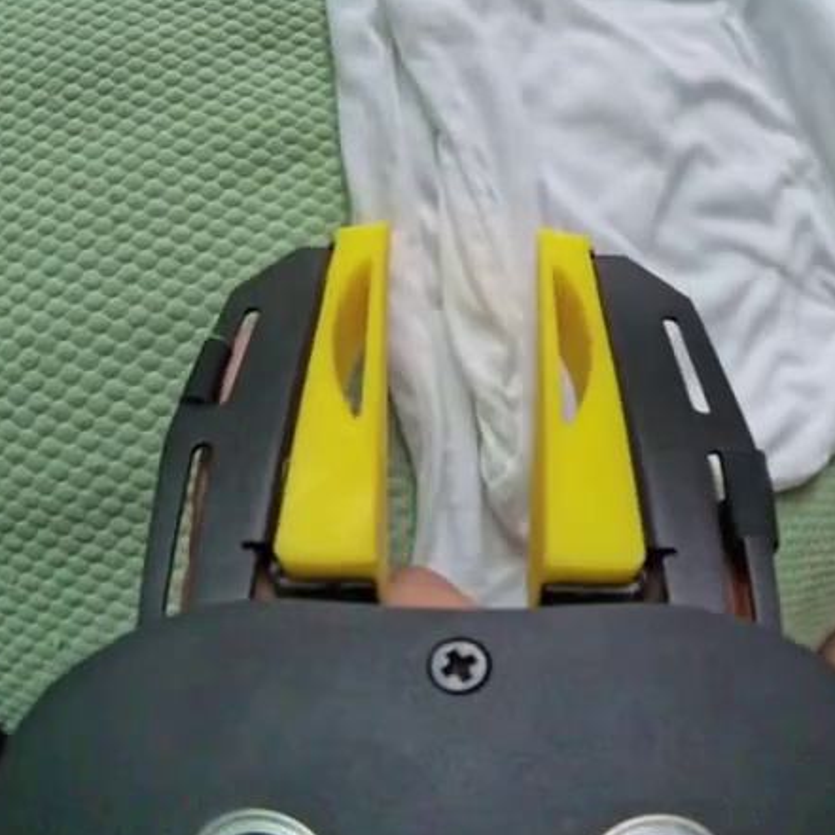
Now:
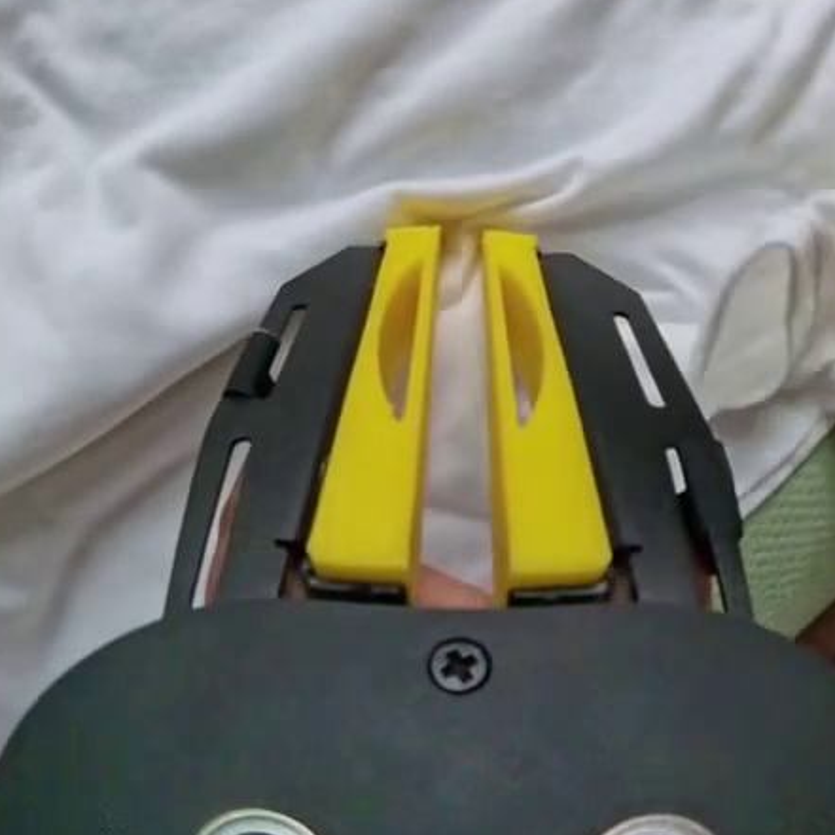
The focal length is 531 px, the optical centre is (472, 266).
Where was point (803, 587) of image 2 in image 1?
[801, 620]
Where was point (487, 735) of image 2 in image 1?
on the gripper
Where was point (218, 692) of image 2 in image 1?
on the gripper
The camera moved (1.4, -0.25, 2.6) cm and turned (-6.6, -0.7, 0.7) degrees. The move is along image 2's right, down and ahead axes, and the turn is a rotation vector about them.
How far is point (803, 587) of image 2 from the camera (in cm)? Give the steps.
Same point in image 1: (801, 620)
Lens distortion: too large to triangulate
Depth ≈ 25.2 cm
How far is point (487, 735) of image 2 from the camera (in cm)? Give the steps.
Same point in image 1: it moves with the camera, so can't triangulate
Depth ≈ 4.1 cm
